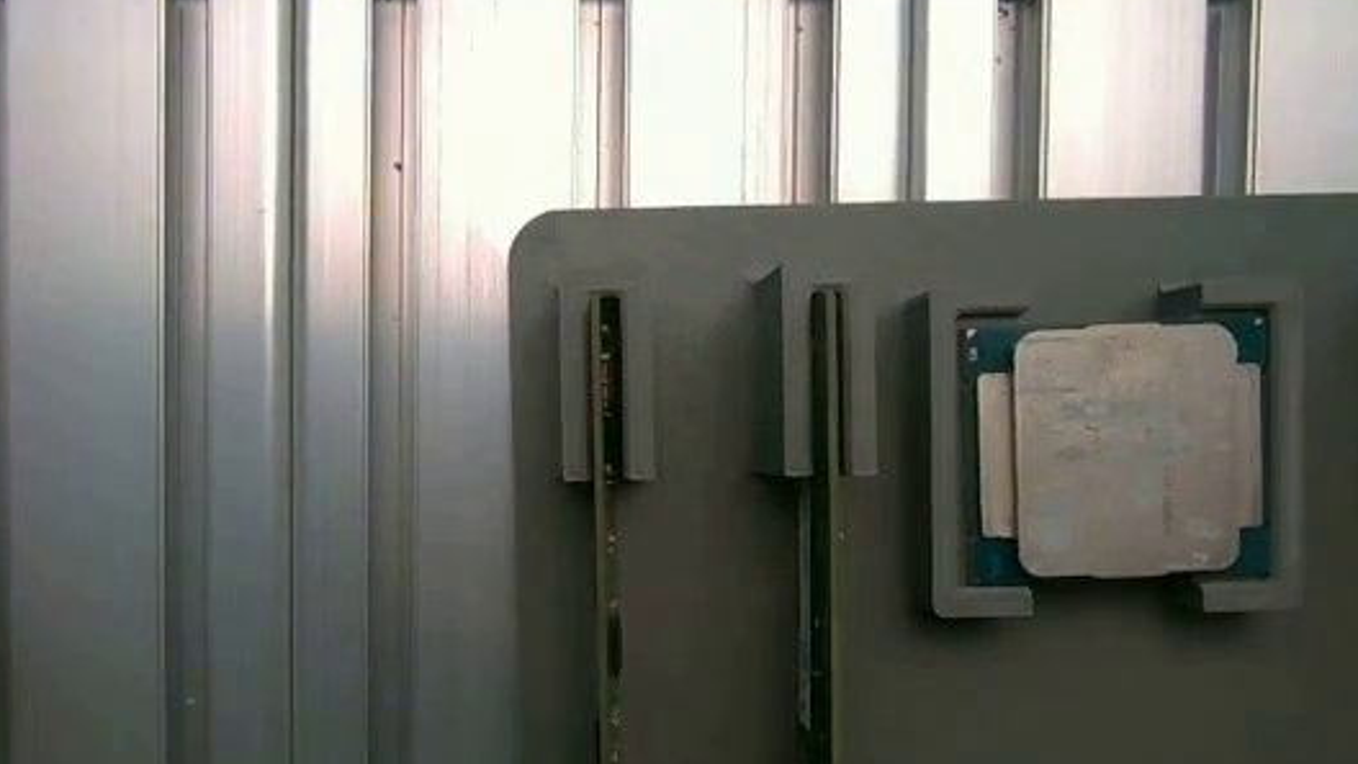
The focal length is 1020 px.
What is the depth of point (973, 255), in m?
0.185
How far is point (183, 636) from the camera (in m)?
0.197
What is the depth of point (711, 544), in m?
0.187
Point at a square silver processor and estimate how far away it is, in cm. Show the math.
Pixel: (1138, 418)
Edge pixels: (983, 451), (1258, 451)
Span in pixels = 1258 - 983 = 275 px
Actual span ≈ 4.8 cm
Depth = focal length · actual span / span in pixels = 1020 · 4.8 / 275 = 17.8 cm
